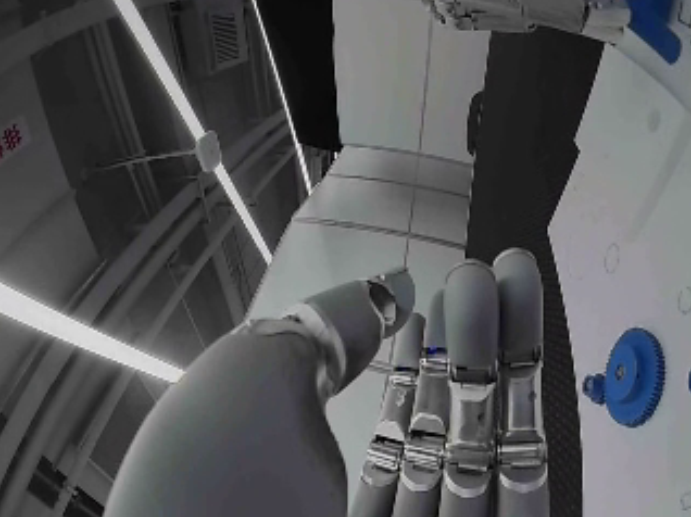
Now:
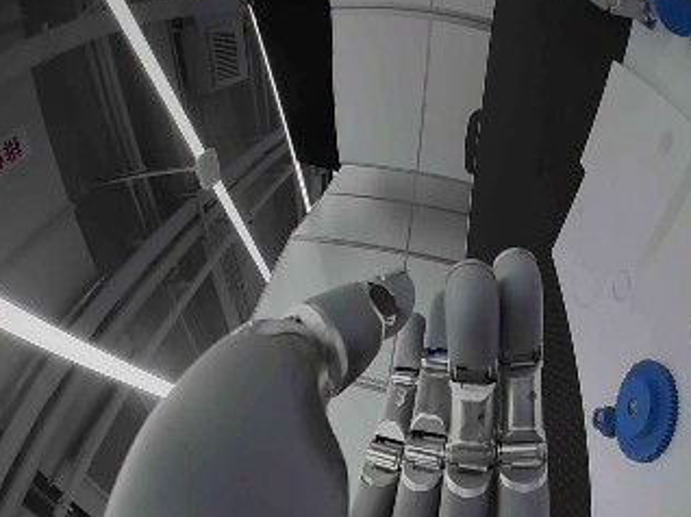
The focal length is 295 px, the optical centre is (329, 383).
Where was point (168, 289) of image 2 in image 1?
[170, 273]
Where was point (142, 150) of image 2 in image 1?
[142, 135]
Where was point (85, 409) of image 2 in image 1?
[89, 393]
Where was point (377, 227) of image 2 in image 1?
[379, 209]
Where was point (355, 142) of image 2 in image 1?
[356, 124]
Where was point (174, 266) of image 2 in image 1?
[176, 249]
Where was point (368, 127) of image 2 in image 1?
[369, 108]
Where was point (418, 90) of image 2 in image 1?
[420, 71]
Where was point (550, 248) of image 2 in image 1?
[546, 226]
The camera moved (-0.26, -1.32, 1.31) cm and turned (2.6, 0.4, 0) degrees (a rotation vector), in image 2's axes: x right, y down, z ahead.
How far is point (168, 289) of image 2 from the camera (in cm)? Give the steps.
In image 1: (170, 273)
Lens distortion: too large to triangulate
Depth: about 215.5 cm
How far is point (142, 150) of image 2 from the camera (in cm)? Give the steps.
In image 1: (142, 135)
Lens distortion: too large to triangulate
Depth: about 207.6 cm
